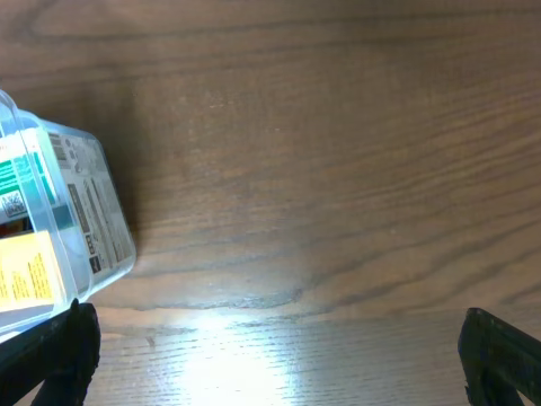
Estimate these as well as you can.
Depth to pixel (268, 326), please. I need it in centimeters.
27.1
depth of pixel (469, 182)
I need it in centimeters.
24.7
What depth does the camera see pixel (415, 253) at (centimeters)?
25.5
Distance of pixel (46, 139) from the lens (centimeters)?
21.0
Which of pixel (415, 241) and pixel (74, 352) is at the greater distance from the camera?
pixel (415, 241)
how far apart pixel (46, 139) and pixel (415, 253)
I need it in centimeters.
24.5
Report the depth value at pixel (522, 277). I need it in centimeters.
24.7
